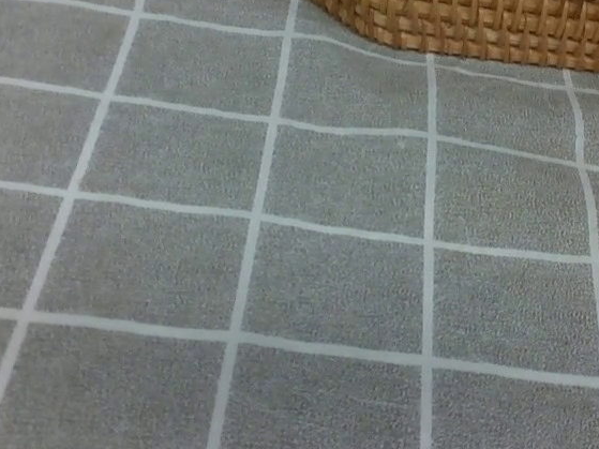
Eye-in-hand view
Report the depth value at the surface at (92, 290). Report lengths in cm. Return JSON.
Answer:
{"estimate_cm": 25.2}
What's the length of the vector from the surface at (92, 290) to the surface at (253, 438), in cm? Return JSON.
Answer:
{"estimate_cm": 5.8}
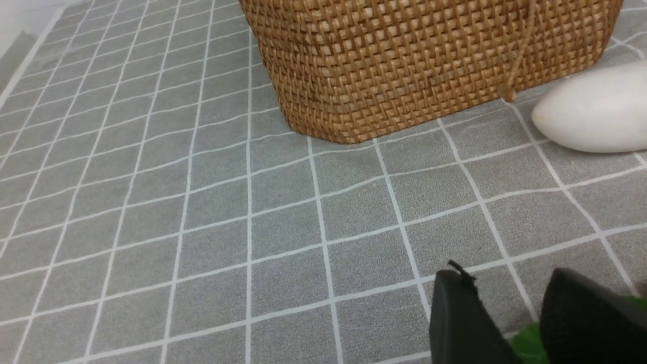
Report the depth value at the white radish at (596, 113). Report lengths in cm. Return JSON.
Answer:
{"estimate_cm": 26.7}
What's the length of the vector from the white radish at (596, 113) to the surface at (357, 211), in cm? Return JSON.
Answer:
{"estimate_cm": 15.1}
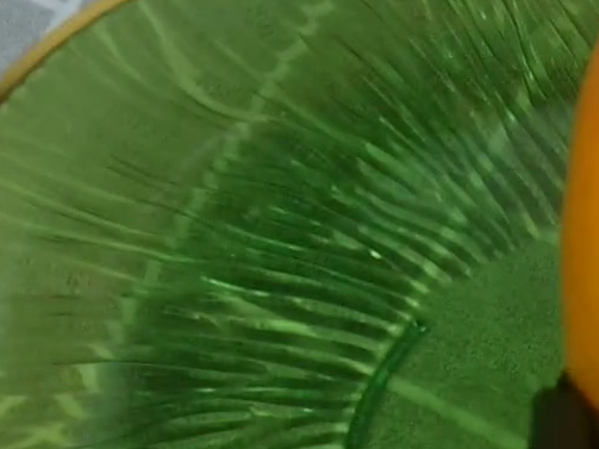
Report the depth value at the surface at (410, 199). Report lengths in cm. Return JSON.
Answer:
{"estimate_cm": 22.0}
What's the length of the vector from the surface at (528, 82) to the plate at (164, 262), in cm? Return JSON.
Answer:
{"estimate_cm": 8.2}
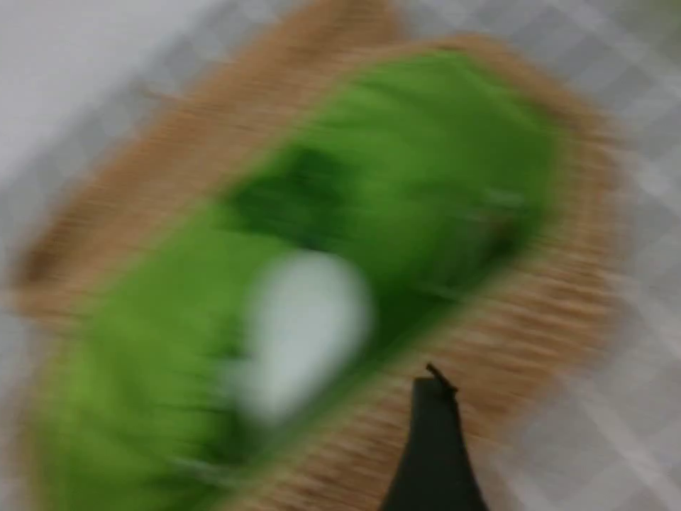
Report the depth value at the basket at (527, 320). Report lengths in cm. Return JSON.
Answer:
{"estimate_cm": 23.5}
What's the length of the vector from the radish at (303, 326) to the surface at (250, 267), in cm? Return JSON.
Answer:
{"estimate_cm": 4.6}
